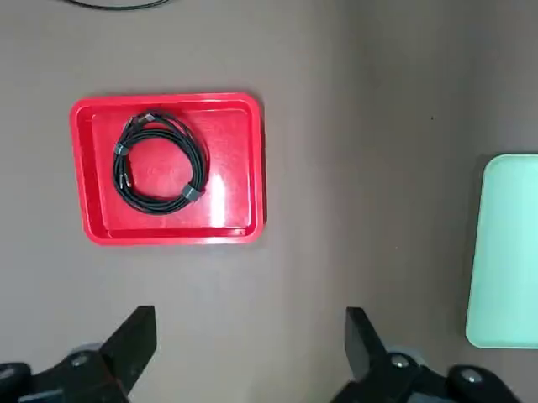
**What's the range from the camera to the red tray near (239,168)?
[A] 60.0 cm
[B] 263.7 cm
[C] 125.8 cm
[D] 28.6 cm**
A

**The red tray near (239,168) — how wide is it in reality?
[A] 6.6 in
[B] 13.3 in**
B

